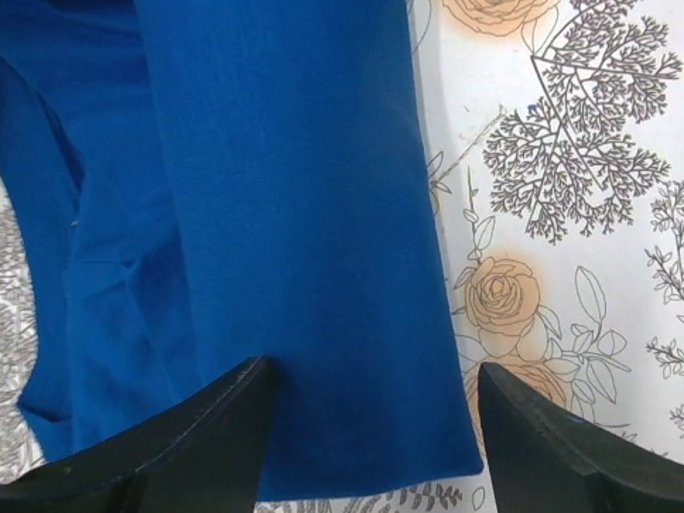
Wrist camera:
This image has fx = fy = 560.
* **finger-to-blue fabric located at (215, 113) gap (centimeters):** 7.6
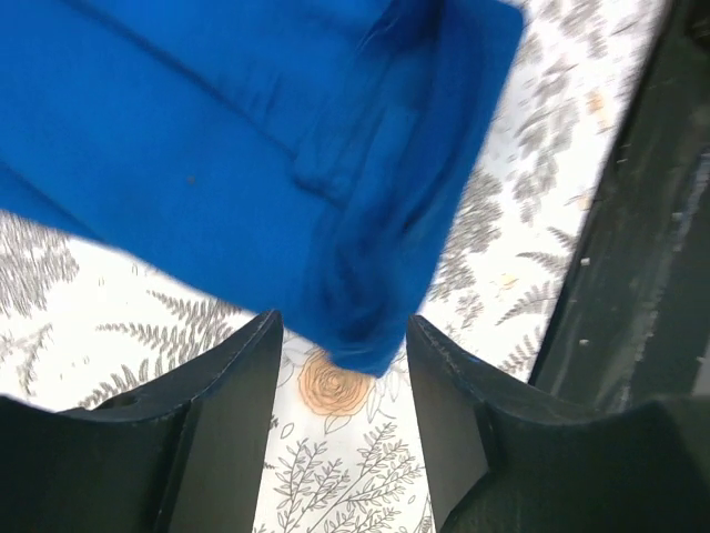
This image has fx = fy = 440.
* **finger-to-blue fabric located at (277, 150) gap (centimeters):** 10.9
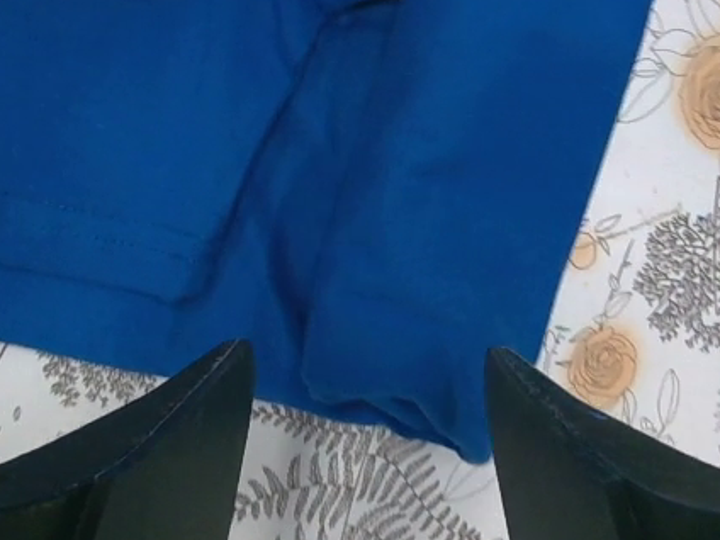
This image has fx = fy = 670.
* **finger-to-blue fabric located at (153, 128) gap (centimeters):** 8.8
